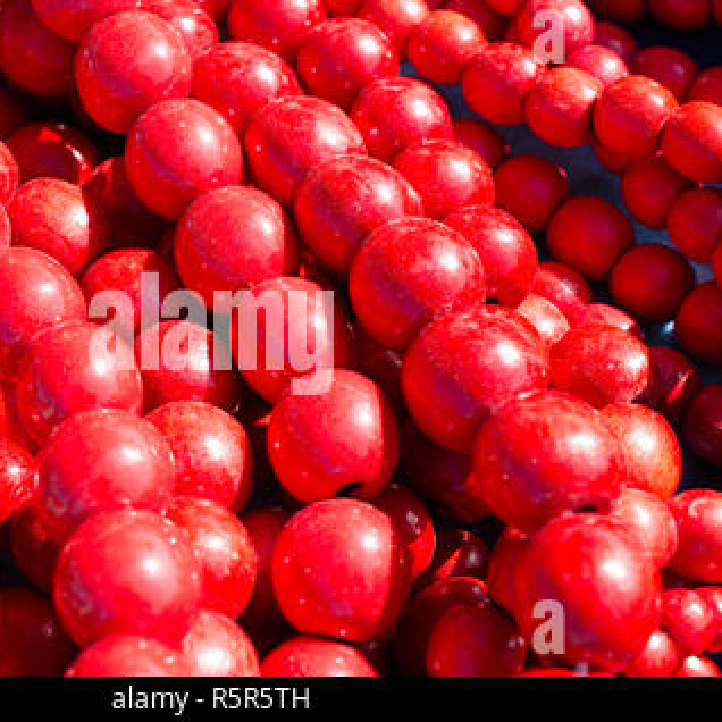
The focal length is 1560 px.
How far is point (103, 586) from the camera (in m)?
0.17
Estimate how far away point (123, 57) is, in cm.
22.7
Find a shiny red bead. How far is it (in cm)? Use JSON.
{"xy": [546, 459], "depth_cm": 18.1}
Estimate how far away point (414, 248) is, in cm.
20.1
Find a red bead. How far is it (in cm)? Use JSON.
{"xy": [589, 589], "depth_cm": 17.1}
